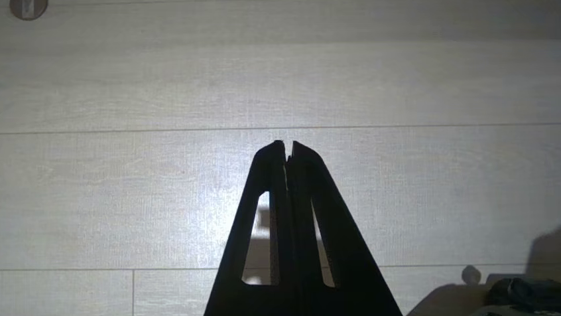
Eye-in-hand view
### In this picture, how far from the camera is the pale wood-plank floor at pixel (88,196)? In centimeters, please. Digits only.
59.8

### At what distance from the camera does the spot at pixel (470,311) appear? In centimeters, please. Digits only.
60.2

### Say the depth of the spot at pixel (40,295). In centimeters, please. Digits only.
57.4

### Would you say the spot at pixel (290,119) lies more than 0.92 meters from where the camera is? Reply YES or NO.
NO

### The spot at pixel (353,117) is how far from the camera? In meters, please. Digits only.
0.635

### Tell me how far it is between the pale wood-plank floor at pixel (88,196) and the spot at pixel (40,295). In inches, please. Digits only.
6.0

